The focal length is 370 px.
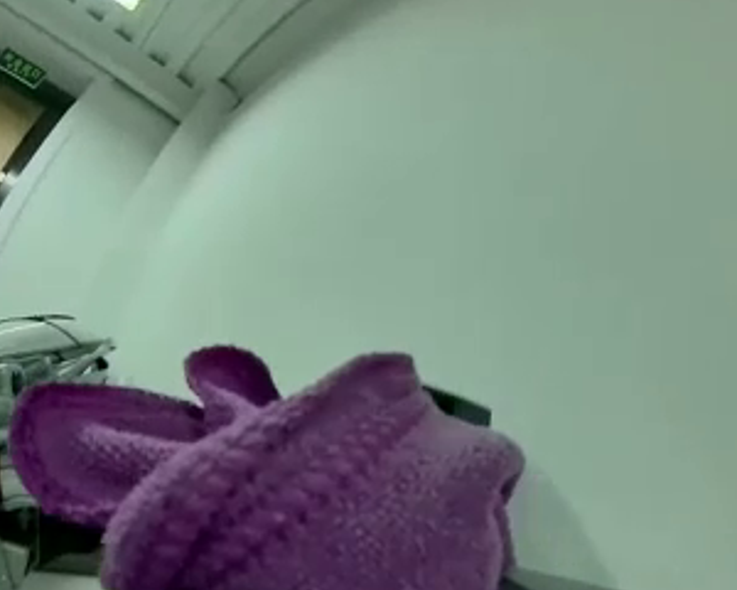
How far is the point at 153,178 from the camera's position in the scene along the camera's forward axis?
6.735 ft

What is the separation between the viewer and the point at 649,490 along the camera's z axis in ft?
0.547

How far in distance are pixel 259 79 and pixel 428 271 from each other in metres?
2.366

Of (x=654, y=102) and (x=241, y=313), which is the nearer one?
(x=654, y=102)

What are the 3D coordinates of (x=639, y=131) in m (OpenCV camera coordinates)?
(0.255, -0.174, 0.302)

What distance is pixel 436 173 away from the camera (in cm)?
49.0

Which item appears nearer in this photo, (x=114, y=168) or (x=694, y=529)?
(x=694, y=529)

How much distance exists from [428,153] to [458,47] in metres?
0.318

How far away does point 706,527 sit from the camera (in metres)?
0.132

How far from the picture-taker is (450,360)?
12.84 inches

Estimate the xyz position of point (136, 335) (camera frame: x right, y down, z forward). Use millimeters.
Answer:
(-858, 120, 1300)

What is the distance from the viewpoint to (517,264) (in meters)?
0.326

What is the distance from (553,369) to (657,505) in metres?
0.123

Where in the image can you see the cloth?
[315,522]

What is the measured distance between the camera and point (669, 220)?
9.55 inches

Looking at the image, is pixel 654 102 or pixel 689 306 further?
pixel 654 102

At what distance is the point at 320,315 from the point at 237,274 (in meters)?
0.380

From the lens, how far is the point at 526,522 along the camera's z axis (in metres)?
0.211
